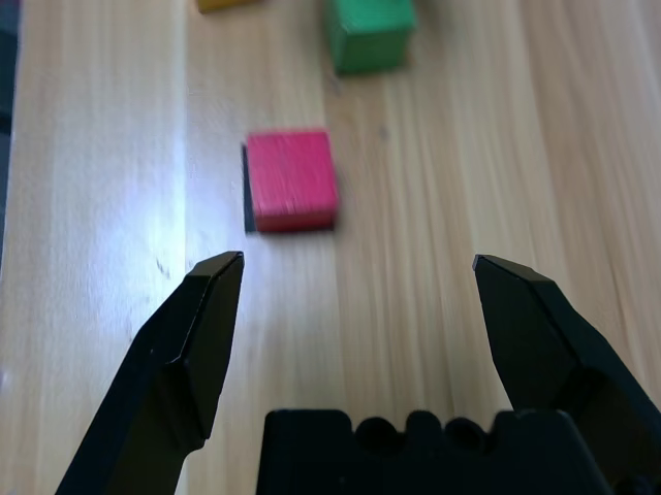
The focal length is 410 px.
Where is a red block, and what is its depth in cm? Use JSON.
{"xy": [291, 178], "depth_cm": 19.5}
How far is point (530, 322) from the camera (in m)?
0.10
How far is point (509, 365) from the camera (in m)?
0.10
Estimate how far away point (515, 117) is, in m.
0.26
